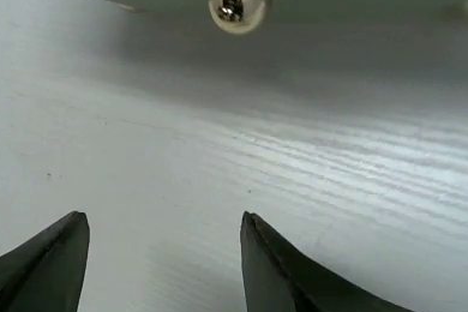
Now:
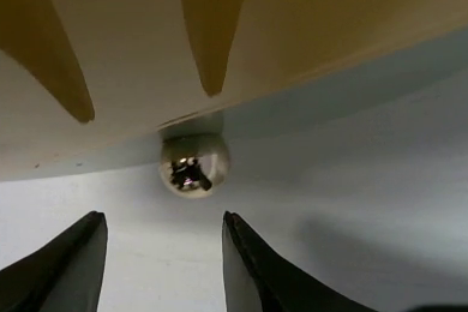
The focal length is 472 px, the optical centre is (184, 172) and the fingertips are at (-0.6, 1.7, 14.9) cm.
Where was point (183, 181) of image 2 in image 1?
[226, 11]
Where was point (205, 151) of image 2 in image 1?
out of view
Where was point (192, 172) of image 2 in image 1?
[238, 5]
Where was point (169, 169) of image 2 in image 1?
[220, 0]
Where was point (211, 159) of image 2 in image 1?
[258, 1]
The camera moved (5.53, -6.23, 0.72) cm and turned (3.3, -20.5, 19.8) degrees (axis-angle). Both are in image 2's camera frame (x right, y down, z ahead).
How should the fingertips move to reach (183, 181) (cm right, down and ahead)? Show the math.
In image 1: (226, 11)
Lens distortion: small
With the camera's turn undone = (226, 11) rotated by (-3.3, 20.5, -19.8) degrees = (344, -6)
Parallax in y = -6 − 181 = -187 px
Pixels from centre = -6 − 172 = -178 px
Depth = (focal length × move down − pixels from centre × move ahead) ÷ parallax = (472 × (-6.23) − (-178) × 0.72) ÷ (-187) = (-2940.56 − (-128.16)) ÷ (-187) = -2812.4 ÷ (-187) = 15.0 cm
Right of the camera = (x − centre x) × depth ÷ focal length = (183 − 184) × 15.0 ÷ 472 = 0.0 cm
Down from the camera = (y − centre y) × depth ÷ focal length = (181 − 172) × 15.0 ÷ 472 = 0.3 cm
From the fingertips = (right, down, depth) − fingertips = (0.0, 0.3, 15.0) − (-0.6, 1.7, 14.9) = (0.6, -1.4, 0.1) cm
Between the fingers? maybe
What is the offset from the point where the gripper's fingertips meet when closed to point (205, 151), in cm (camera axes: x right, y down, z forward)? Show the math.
In image 1: out of view, so can't triangulate
Depth ≈ 14.5 cm
Right of the camera = (x − centre x) × depth ÷ focal length = (205 − 184) × 14.5 ÷ 472 = 0.6 cm
Down from the camera = (y − centre y) × depth ÷ focal length = (151 − 172) × 14.5 ÷ 472 = -0.6 cm
From the fingertips = (right, down, depth) − fingertips = (0.6, -0.6, 14.5) − (-0.6, 1.7, 14.9) = (1.2, -2.3, -0.4) cm
Between the fingers? no
